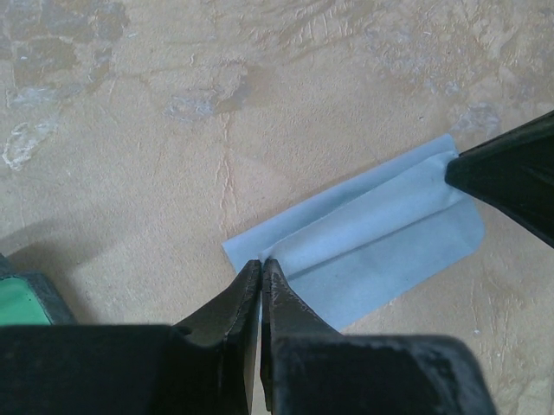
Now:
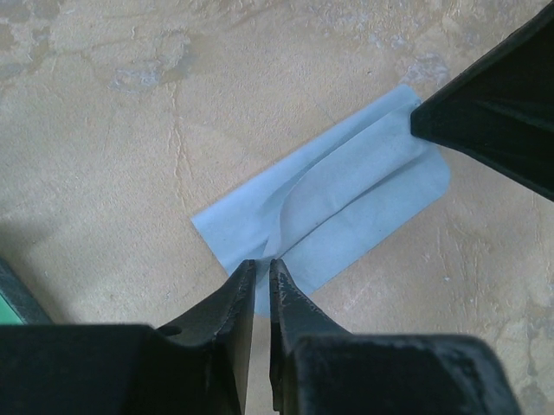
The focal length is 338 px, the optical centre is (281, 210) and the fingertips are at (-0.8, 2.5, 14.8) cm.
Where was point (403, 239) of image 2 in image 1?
[437, 288]
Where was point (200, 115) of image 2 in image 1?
[250, 148]
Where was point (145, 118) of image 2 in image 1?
[196, 148]
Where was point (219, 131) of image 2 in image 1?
[267, 166]
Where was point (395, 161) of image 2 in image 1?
[429, 205]
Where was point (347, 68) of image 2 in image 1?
[399, 112]
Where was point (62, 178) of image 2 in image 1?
[111, 201]
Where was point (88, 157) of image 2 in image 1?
[137, 183]
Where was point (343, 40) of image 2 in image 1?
[398, 82]
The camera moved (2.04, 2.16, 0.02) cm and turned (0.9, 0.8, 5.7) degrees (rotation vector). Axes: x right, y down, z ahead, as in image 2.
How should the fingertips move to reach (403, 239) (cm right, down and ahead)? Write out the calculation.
In image 1: (437, 288)
Lens distortion: small
Without the rotation = (437, 288) rotated by (-0.9, -0.8, -5.7) degrees = (439, 277)
Parallax in y = 277 - 239 = 38 px
Pixels from centre = 277 - 210 = 67 px
Depth = (focal length × move down - pixels from centre × move ahead) / parallax = (338 × 2.16 - 67 × 0.02) / 38 = (730.08 - 1.34) / 38 = 728.74 / 38 = 19.2 cm
Right of the camera = (x - centre x) × depth / focal length = (403 - 281) × 19.2 / 338 = 6.9 cm
Down from the camera = (y - centre y) × depth / focal length = (239 - 210) × 19.2 / 338 = 1.6 cm
Offset = (right, down, depth) - fingertips = (6.9, 1.6, 19.2) - (-0.8, 2.5, 14.8) = (7.7, -0.9, 4.4) cm
If I closed now, would that point be between the fingertips? no
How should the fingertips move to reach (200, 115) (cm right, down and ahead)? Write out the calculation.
In image 1: (250, 148)
Lens distortion: small
Without the rotation = (250, 148) rotated by (-0.9, -0.8, -5.7) degrees = (240, 157)
Parallax in y = 157 - 115 = 42 px
Pixels from centre = 157 - 210 = -53 px
Depth = (focal length × move down - pixels from centre × move ahead) / parallax = (338 × 2.16 - (-53) × 0.02) / 42 = (730.08 - (-1.06)) / 42 = 731.14 / 42 = 17.4 cm
Right of the camera = (x - centre x) × depth / focal length = (200 - 281) × 17.4 / 338 = -4.2 cm
Down from the camera = (y - centre y) × depth / focal length = (115 - 210) × 17.4 / 338 = -4.9 cm
Offset = (right, down, depth) - fingertips = (-4.2, -4.9, 17.4) - (-0.8, 2.5, 14.8) = (-3.4, -7.4, 2.6) cm
If I closed now, would that point be between the fingertips? no
